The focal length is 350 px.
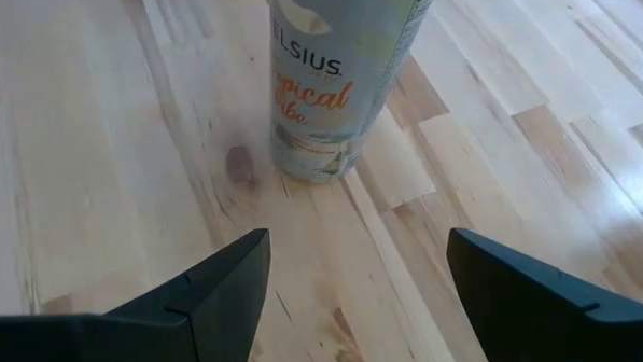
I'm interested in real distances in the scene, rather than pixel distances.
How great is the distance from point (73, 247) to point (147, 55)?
133 millimetres

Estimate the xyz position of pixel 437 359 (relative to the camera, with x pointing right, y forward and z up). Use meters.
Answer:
(0.061, 0.180, -0.094)

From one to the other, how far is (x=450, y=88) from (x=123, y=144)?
229 mm

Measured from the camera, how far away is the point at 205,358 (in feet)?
0.210

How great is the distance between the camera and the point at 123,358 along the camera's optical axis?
0.141 feet

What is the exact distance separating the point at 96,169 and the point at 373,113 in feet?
0.521

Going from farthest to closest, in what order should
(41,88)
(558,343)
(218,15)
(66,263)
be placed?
1. (218,15)
2. (41,88)
3. (66,263)
4. (558,343)

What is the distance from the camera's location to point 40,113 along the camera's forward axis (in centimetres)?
21.0

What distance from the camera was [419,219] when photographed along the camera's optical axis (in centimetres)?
21.3

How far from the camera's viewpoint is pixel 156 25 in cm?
25.2

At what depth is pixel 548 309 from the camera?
6.3 centimetres

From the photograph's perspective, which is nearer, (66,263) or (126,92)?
(66,263)

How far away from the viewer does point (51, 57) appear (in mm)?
228

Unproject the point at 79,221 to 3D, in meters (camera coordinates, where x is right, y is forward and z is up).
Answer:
(-0.129, 0.187, -0.021)

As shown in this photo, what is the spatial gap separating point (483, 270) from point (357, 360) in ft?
0.383

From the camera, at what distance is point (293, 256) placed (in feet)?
0.635

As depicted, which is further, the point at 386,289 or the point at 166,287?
the point at 386,289

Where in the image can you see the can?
(335, 85)
